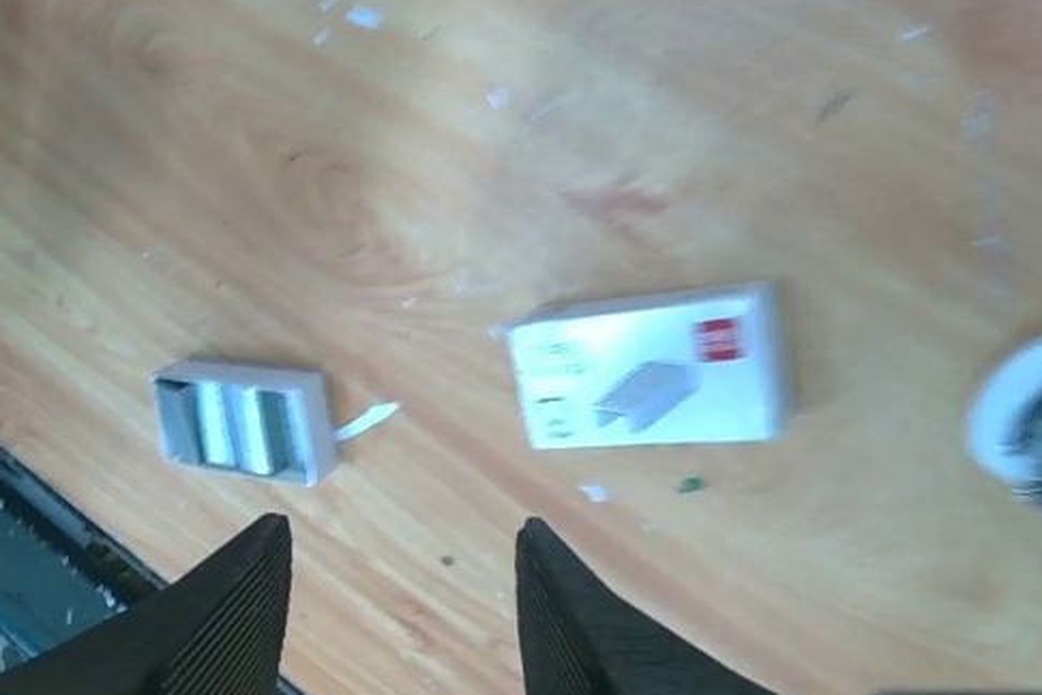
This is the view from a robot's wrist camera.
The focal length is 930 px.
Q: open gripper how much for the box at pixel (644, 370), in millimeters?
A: 31 millimeters
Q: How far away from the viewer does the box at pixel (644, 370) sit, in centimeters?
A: 19.3 centimeters
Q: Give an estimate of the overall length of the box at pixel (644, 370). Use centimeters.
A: 5.7 centimeters
